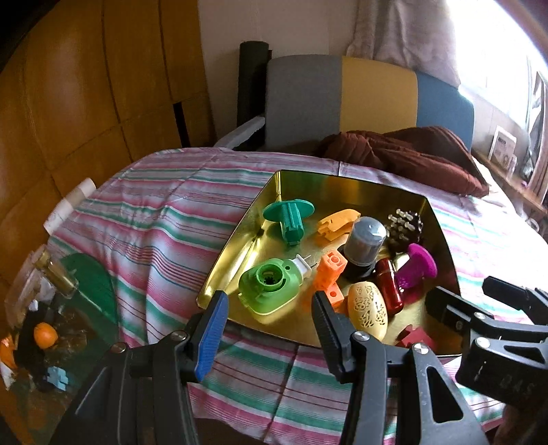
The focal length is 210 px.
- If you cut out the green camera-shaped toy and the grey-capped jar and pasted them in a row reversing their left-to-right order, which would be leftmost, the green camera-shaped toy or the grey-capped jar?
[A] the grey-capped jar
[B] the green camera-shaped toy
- A
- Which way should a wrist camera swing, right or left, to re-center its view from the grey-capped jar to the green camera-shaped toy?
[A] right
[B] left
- B
